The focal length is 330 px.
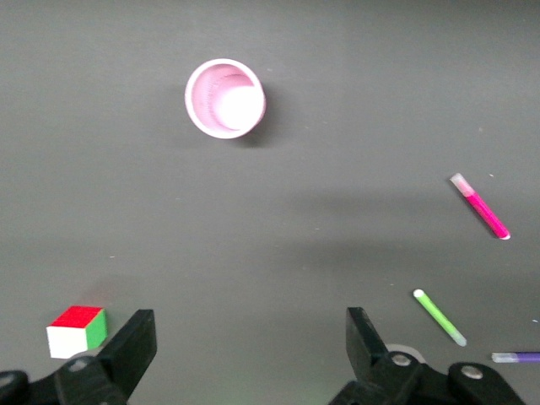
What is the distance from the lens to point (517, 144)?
0.47 metres

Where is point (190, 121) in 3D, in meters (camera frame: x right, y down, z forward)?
(-0.121, -0.125, 0.481)

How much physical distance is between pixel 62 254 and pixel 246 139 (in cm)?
36.7

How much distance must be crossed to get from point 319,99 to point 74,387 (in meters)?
0.44

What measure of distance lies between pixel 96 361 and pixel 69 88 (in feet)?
1.62

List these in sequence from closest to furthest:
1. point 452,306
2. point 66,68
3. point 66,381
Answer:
1. point 66,381
2. point 66,68
3. point 452,306

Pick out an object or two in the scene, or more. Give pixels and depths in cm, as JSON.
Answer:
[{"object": "pink cup", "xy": [225, 99], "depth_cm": 46.3}, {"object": "pink marker", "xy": [481, 208], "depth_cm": 48.7}]

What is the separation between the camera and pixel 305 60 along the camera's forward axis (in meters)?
0.45

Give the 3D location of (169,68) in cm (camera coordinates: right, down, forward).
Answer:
(-14.7, -19.6, 46.3)

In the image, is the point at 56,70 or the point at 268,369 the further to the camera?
the point at 268,369

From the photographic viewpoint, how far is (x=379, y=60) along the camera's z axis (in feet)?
1.48

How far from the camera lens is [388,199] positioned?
501 mm

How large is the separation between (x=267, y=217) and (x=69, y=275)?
0.35 meters

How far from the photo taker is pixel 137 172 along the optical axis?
50.3 cm

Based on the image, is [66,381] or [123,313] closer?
[66,381]

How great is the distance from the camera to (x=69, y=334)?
51.4 cm

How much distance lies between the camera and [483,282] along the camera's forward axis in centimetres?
52.8

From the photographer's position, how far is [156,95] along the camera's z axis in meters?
0.47
